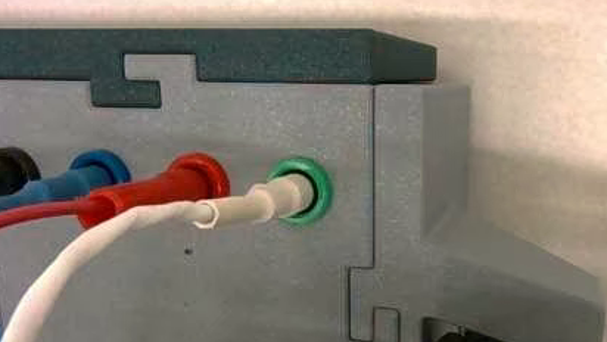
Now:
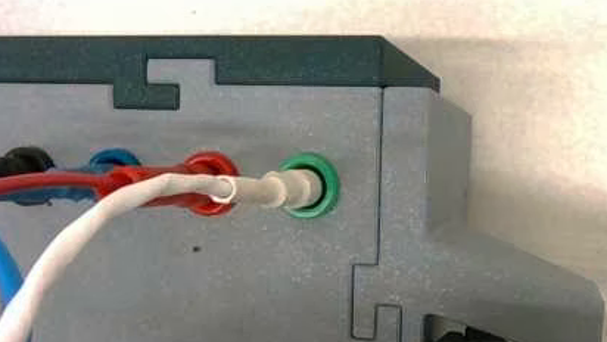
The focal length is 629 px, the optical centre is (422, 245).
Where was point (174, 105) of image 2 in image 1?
moved
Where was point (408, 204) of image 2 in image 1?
moved
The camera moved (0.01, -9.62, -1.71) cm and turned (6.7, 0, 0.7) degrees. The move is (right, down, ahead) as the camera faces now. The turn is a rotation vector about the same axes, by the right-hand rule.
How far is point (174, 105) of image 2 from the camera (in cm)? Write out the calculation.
Match in image 1: it moved, so can't triangulate
Depth ≈ 15.4 cm
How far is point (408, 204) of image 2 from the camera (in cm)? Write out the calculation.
Match in image 1: it moved, so can't triangulate
Depth ≈ 14.6 cm
